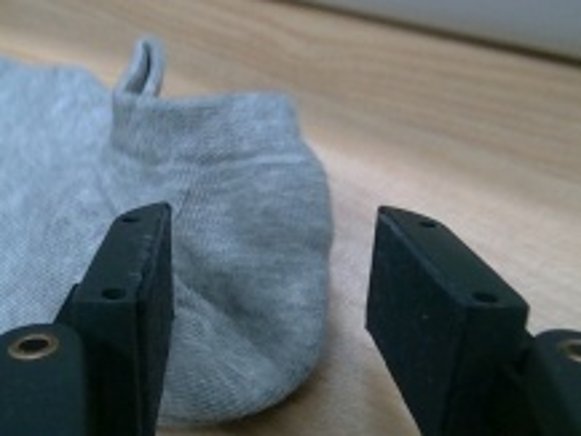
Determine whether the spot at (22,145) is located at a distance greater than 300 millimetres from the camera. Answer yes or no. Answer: no
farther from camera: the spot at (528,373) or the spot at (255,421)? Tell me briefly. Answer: It's the spot at (255,421).
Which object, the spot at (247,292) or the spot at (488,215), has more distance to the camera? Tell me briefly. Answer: Farther: the spot at (488,215)
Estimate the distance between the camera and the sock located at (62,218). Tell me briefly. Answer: The sock located at (62,218) sits about 123 millimetres away.
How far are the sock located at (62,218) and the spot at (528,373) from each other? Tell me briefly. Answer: ~96 millimetres
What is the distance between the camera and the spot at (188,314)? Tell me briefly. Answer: About 102 millimetres from the camera.
